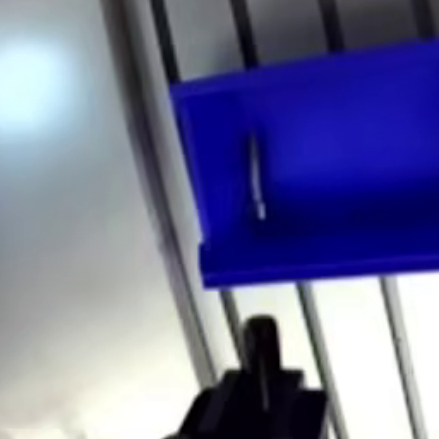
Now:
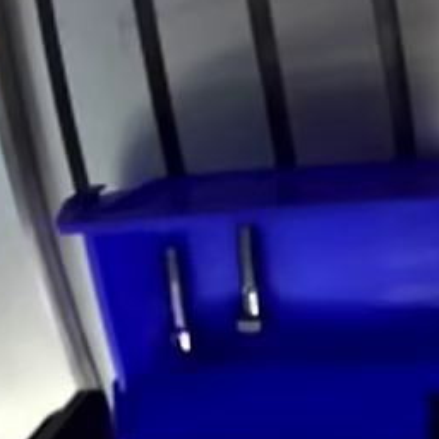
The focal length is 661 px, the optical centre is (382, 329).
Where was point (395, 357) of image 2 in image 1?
[433, 215]
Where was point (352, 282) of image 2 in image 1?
[396, 155]
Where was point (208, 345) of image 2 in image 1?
[280, 215]
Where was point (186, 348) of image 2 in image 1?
[262, 217]
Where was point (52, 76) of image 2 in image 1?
[157, 14]
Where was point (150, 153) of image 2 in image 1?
[236, 66]
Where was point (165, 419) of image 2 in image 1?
[245, 257]
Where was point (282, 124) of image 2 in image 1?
[338, 39]
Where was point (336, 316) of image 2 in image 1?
[384, 185]
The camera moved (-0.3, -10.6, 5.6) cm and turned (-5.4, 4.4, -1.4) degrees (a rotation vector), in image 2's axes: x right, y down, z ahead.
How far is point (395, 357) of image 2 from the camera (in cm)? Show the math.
In image 1: (433, 215)
Lens distortion: small
Without the rotation = (433, 215) rotated by (5.4, -4.4, 1.4) degrees = (386, 151)
Parallax in y = 151 - 357 = -206 px
Pixels from centre = 151 - 329 = -178 px
Depth = (focal length * move down - pixels from centre * move ahead) / parallax = (661 * (-10.6) - (-178) * 5.6) / (-206) = (-7006.6 - (-996.8)) / (-206) = -6009.8 / (-206) = 29.2 cm
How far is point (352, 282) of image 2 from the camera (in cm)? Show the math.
In image 1: (396, 155)
Lens distortion: too large to triangulate
Depth by eye: about 28.1 cm
